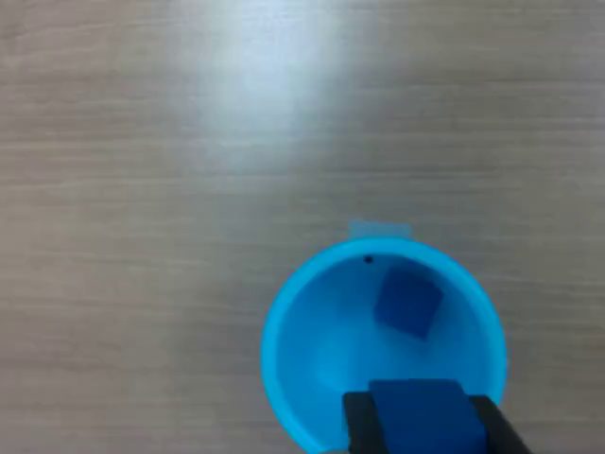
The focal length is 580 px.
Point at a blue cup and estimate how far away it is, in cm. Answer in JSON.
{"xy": [326, 345], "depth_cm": 30.6}
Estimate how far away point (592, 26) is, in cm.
29.6
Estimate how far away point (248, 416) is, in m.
0.319
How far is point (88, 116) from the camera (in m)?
0.319
